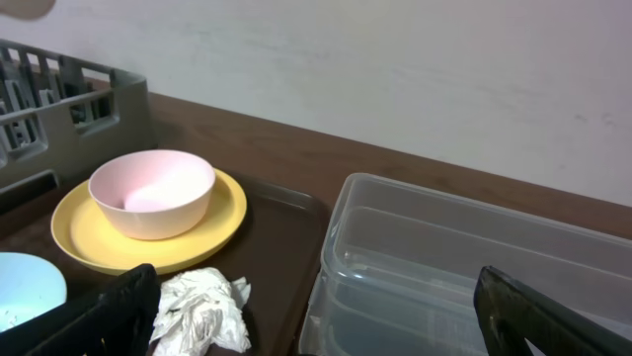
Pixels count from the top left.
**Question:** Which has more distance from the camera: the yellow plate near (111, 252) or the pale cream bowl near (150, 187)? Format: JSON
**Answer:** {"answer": "pale cream bowl"}

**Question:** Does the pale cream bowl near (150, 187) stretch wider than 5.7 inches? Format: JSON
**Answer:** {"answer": false}

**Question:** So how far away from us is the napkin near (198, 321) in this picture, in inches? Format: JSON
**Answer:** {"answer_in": 8.9}

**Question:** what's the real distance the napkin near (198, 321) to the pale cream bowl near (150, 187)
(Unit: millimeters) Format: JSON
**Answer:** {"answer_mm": 196}

